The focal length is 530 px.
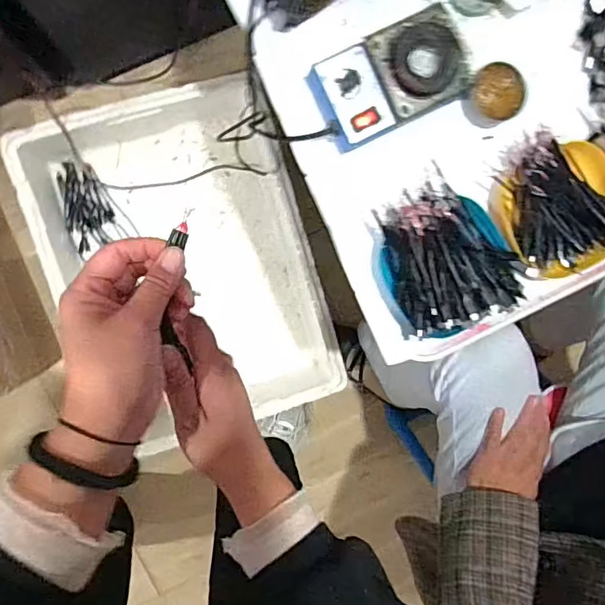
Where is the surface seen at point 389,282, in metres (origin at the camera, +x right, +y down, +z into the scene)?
(0.094, -0.022, 0.578)

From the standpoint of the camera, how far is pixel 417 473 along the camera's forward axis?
3.513 feet

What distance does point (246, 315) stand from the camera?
1.07 m

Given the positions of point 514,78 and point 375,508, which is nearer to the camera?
point 514,78

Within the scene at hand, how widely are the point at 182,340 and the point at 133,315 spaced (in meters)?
0.07

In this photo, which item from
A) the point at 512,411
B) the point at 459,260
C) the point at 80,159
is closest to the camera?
the point at 459,260

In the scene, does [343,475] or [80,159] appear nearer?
[80,159]

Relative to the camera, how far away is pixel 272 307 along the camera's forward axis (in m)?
1.07

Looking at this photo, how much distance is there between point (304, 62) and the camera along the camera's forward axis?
21.72 inches

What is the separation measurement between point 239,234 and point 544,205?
1.987 feet

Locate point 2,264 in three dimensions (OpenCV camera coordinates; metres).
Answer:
(-0.510, -0.065, 0.890)

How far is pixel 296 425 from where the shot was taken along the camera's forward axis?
1.08 metres

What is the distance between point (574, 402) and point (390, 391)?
33.0cm

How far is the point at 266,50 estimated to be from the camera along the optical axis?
0.55 meters

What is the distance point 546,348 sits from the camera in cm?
103.6

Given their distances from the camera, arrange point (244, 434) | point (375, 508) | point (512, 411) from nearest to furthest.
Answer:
point (244, 434) → point (512, 411) → point (375, 508)

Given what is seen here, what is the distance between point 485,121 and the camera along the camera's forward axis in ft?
1.94

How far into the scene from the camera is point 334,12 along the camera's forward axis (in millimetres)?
553

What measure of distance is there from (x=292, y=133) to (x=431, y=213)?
17.1 cm

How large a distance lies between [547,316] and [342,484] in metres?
0.54

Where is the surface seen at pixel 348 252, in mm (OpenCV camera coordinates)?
(52, -56, 592)

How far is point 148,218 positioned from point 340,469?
64.6 cm

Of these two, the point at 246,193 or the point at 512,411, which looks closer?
the point at 512,411
